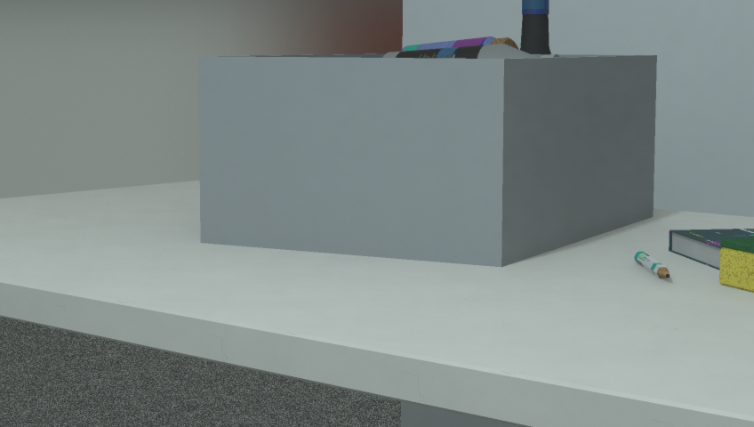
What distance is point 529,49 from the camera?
5.379 ft

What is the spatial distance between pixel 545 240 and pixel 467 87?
169 millimetres

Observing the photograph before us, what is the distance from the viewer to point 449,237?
1235 mm

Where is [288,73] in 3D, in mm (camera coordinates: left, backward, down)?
(77, -1294, -122)

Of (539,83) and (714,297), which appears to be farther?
(539,83)

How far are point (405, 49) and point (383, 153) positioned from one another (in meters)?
0.345

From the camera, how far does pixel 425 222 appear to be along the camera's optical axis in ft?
4.084

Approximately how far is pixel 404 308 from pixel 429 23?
126.0cm

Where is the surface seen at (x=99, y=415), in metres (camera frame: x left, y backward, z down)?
(0.760, -4.050, 0.553)

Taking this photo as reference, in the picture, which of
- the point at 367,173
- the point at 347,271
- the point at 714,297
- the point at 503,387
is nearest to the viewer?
the point at 503,387

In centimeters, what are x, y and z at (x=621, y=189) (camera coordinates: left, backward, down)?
(-24.3, -147.1, -2.4)

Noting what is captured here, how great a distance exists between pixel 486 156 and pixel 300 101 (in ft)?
0.597

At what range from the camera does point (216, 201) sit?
1.344 meters

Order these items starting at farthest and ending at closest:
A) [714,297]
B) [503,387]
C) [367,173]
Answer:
[367,173]
[714,297]
[503,387]

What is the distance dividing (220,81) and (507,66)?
276 millimetres

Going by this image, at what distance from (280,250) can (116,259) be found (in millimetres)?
147

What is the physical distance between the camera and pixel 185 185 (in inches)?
74.55

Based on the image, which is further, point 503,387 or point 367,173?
point 367,173

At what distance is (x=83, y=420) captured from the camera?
400.2 cm

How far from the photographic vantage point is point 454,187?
48.36 inches

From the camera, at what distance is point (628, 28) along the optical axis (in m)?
2.010

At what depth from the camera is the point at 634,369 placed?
32.96 inches
